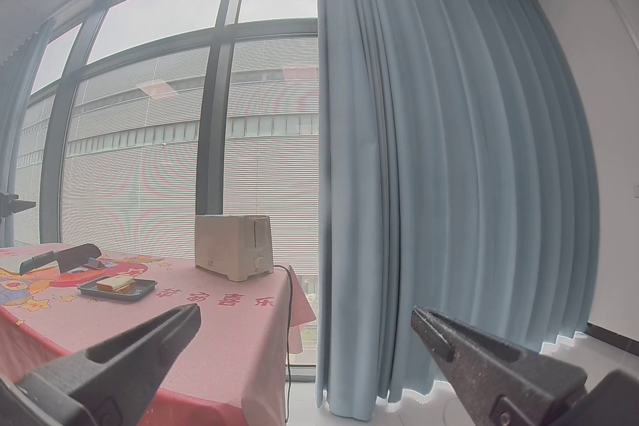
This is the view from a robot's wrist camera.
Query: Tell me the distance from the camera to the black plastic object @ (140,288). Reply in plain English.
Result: The black plastic object @ (140,288) appears at a camera distance of 408 mm.
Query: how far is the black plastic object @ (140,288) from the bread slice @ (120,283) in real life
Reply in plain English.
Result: Straight-line distance, the bread slice @ (120,283) to the black plastic object @ (140,288): 46 mm.
